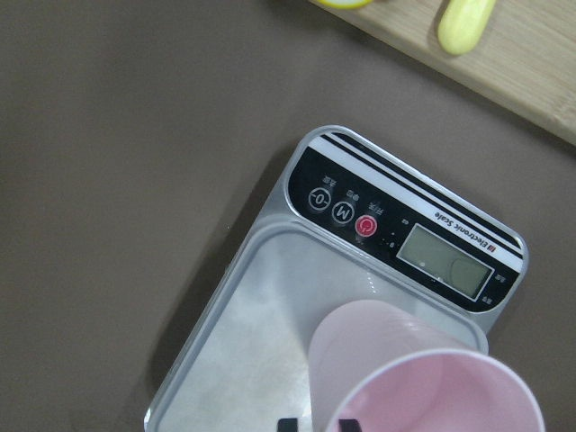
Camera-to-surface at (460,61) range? 21.9 cm
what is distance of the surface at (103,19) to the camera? 21.6 cm
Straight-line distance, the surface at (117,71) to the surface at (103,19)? 2.7 cm
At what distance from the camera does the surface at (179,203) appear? 23.3 cm
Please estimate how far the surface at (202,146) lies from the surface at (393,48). 11.8 cm
